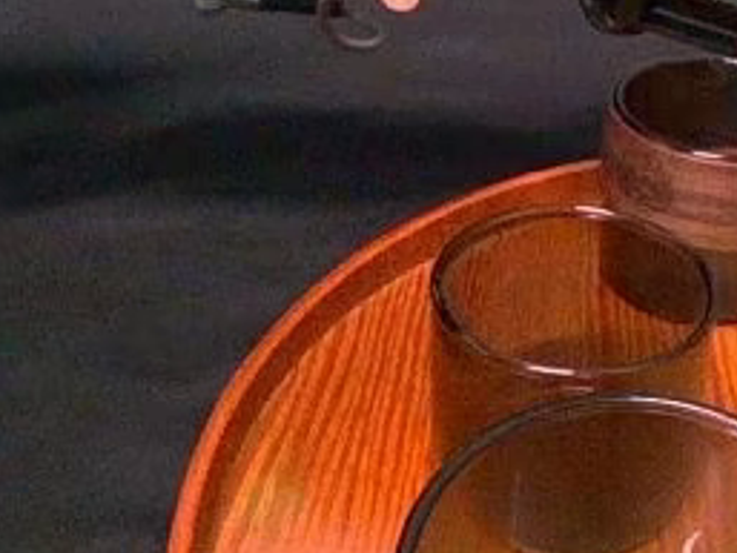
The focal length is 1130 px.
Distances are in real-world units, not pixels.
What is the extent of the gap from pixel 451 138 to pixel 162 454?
18.8 centimetres

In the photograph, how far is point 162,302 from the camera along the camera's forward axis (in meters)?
0.369

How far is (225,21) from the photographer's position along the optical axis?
54.9cm

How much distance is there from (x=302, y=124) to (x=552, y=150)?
0.100 metres

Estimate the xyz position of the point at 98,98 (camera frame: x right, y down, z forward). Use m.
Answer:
(-0.107, -0.073, 0.489)

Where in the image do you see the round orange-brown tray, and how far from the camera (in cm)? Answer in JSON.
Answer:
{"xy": [253, 525], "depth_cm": 28.3}

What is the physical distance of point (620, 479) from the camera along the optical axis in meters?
0.192

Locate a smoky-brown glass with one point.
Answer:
(629, 525)

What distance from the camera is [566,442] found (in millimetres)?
187

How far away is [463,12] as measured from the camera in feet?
1.800

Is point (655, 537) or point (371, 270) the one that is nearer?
point (655, 537)

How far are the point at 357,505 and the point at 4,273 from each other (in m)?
0.163

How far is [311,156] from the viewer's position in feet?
1.445

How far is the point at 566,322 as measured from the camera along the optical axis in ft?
0.982

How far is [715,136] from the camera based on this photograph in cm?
34.5

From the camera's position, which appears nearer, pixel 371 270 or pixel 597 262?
pixel 597 262

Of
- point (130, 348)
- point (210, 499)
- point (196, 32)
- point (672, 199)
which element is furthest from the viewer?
point (196, 32)

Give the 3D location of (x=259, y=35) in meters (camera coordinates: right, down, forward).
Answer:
(-0.048, -0.110, 0.535)

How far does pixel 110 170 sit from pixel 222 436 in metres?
0.176
